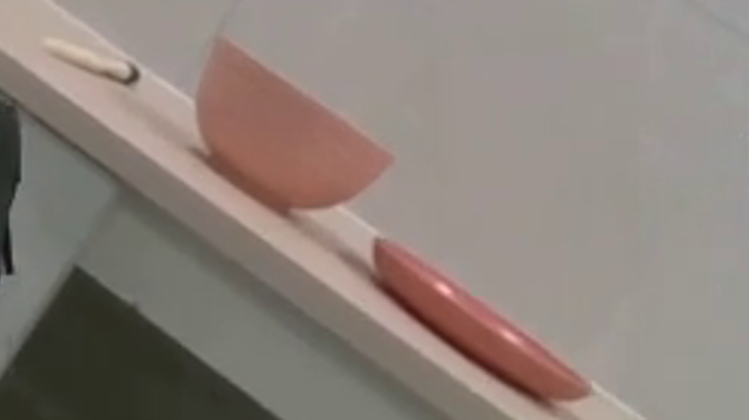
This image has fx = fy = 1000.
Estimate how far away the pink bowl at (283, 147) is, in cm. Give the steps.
True size ≈ 12.0 cm
Opposite edges: (201, 92), (354, 195)
Apparent size = sqrt((354 - 201)^2 + (195 - 92)^2) = 184 px
Distance = focal length * true size / apparent size = 1000 * 12.0 / 184 = 65.2 cm
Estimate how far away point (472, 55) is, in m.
1.067
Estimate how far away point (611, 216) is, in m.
1.038
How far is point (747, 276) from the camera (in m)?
1.016
